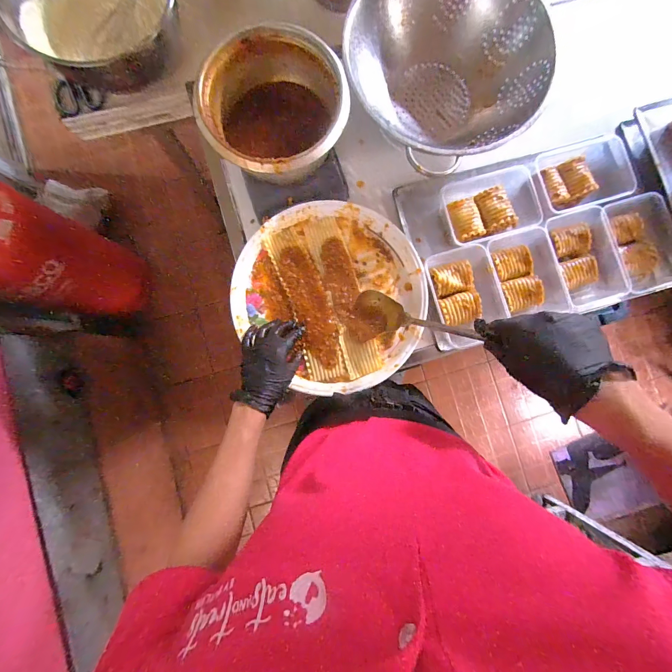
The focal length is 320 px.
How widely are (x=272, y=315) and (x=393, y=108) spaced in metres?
0.458

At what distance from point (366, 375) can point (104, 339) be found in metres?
0.988

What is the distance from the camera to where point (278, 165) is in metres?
0.492

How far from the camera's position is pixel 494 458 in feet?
4.685

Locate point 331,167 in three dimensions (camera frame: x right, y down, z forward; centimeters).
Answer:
(-0.9, -32.2, 60.3)

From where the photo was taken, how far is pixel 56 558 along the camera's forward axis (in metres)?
0.813

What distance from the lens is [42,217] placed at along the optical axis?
3.096 ft

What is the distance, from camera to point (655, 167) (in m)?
0.591

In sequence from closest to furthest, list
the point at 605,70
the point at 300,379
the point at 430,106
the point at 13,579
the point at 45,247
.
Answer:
1. the point at 300,379
2. the point at 430,106
3. the point at 13,579
4. the point at 605,70
5. the point at 45,247

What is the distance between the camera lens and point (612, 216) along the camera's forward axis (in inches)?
23.39

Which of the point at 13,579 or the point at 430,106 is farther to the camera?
the point at 13,579

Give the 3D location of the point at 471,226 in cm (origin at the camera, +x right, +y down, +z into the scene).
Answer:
(25.0, -20.2, 58.4)

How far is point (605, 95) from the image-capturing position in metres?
0.740

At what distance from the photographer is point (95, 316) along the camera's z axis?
1.056 meters

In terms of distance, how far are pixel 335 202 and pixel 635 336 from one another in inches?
74.18

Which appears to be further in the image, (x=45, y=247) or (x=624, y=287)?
(x=45, y=247)

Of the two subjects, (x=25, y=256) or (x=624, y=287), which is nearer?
(x=624, y=287)

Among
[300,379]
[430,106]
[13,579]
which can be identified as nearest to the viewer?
[300,379]

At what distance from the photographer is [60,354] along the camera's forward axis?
3.053 ft

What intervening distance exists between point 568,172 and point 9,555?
1442mm

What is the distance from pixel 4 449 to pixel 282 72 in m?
1.037

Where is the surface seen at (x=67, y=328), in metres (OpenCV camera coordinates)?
(-0.849, -0.022, 1.001)

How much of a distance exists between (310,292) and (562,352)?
1.330 feet
